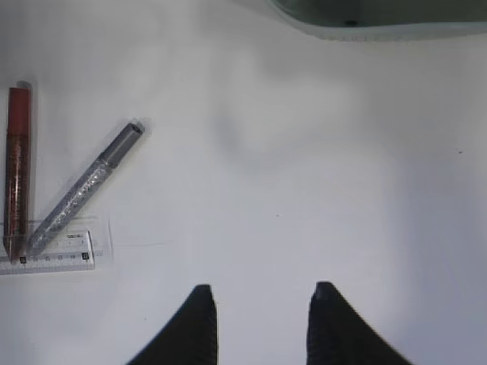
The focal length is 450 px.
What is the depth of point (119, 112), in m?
0.32
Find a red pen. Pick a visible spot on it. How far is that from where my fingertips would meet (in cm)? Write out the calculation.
Where the fingertips would meet: pixel (259, 296), depth ≈ 12.1 cm
Red pen: pixel (17, 165), depth ≈ 32.7 cm
Ahead = object depth - fingertip depth = 32.7 - 12.1 = 20.6 cm
Right of the fingertips ≈ -17.6 cm
Down from the fingertips ≈ -5.2 cm
Straight-line distance = √(ahead² + right² + down²) = √(20.6² + (-17.6)² + (-5.2)²) = 27.6 cm
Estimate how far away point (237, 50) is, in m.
0.30
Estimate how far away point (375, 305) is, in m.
0.31
